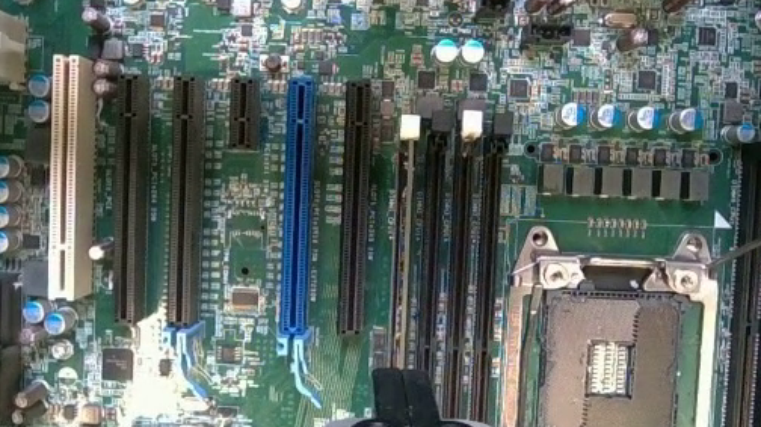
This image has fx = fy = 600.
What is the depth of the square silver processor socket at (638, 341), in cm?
21.8
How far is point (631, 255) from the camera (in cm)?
21.5
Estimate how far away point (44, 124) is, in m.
0.216
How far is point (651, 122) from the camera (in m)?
0.206
